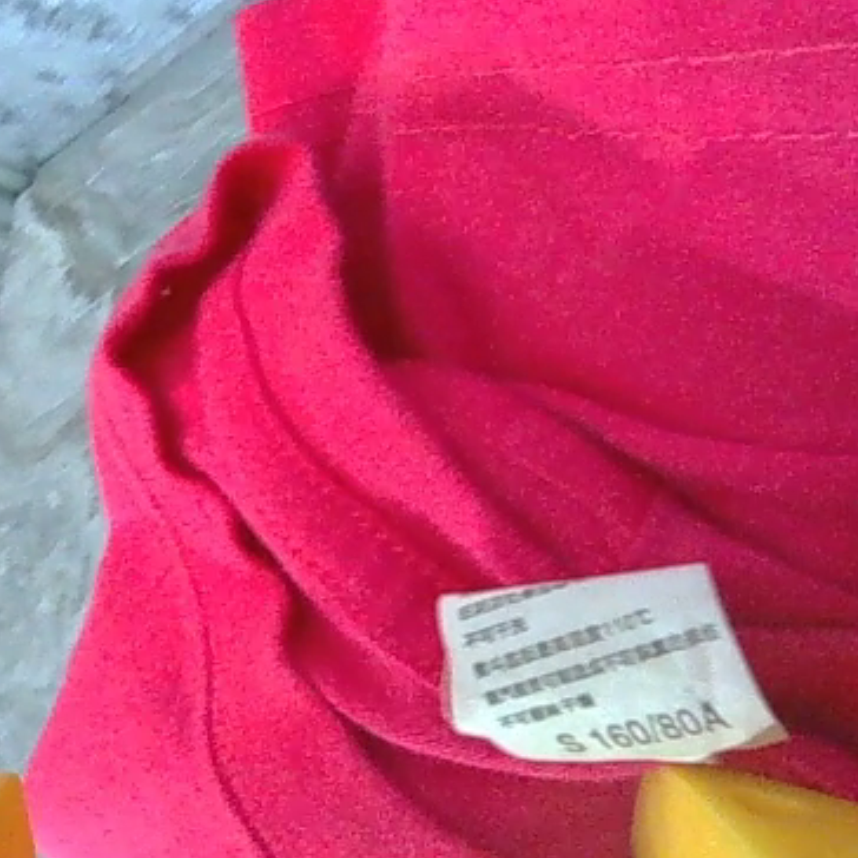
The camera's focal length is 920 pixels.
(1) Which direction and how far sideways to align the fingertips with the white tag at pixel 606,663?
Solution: I need to move sideways to line up with the white tag at pixel 606,663, and the move is 2.6 cm right.
